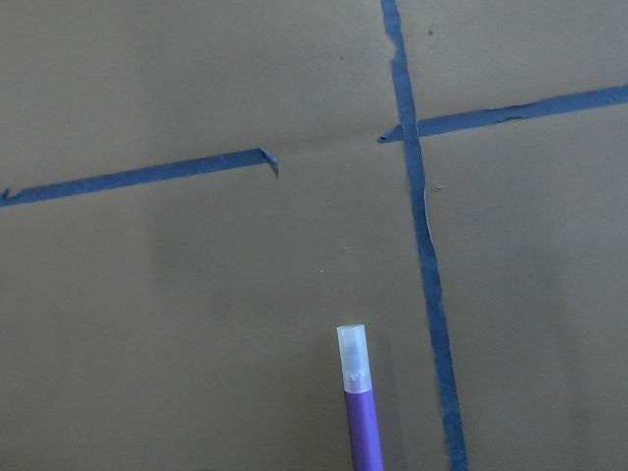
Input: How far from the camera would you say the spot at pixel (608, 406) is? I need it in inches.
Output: ~9.2 in
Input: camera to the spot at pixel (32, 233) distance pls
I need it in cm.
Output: ~28.3 cm
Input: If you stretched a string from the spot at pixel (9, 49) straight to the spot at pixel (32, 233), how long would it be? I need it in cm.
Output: ~12.1 cm
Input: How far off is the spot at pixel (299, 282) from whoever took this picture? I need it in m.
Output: ~0.258 m
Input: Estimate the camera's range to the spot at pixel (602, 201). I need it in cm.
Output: ~23.9 cm
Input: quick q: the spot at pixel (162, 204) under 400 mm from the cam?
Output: yes
